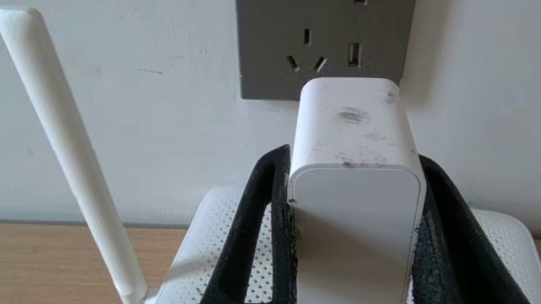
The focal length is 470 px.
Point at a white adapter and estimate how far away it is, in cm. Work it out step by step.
Pixel: (356, 179)
Endpoints: (293, 207), (422, 207)
Size in the image = 422 − 293 = 129 px
Real size ≈ 2.8 cm
Distance = focal length × real size / size in the image = 470 × 2.8 / 129 = 10.2 cm
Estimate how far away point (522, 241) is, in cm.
26.8
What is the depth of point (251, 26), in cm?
22.1
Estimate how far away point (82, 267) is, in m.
0.280
